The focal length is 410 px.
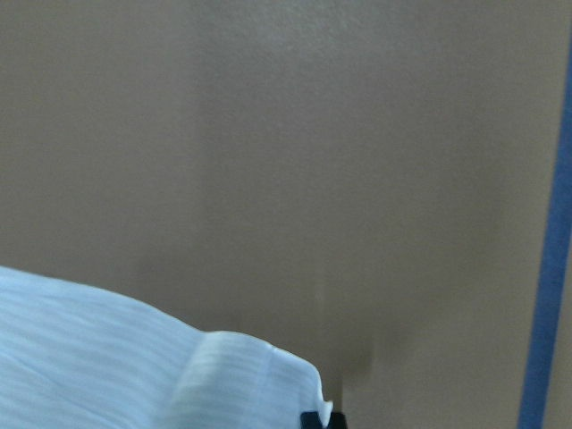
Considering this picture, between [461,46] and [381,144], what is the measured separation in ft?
0.15

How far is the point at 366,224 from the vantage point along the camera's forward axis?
158mm

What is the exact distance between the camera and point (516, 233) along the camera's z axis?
0.522 feet

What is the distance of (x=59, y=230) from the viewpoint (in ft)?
0.51

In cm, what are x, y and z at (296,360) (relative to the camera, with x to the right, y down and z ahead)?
(0.3, 5.6, 15.7)

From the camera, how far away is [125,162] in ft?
0.51

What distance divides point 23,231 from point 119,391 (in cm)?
7.1

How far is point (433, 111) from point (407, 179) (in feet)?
0.09

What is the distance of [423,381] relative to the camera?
0.16 metres

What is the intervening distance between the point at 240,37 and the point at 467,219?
0.360 feet

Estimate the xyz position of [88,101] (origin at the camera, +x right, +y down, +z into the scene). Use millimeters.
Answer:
(-74, -42, 153)

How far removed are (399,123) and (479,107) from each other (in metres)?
0.03

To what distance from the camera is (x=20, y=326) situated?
157mm

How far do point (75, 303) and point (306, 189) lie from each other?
0.10 m

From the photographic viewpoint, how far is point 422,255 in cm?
15.9

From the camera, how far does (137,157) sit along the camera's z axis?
15.5cm

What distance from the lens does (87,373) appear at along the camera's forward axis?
158 mm

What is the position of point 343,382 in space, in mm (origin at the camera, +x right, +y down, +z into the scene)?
(22, 67, 162)
